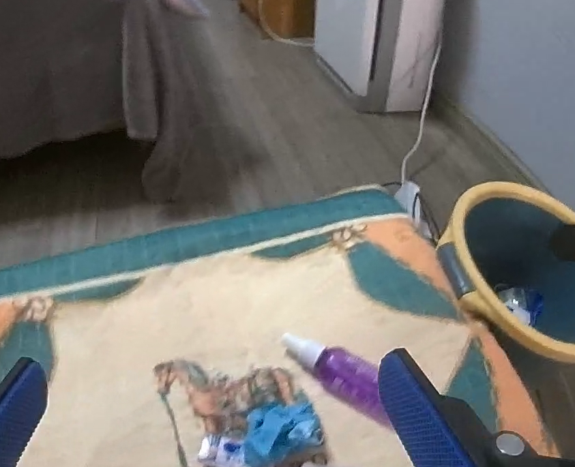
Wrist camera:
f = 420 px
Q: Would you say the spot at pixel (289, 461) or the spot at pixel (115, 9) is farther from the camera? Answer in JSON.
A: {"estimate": "spot at pixel (115, 9)"}
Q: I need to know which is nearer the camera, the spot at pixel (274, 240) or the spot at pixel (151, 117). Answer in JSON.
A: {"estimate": "spot at pixel (274, 240)"}
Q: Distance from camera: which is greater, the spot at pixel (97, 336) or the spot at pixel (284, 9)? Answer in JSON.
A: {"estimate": "spot at pixel (284, 9)"}
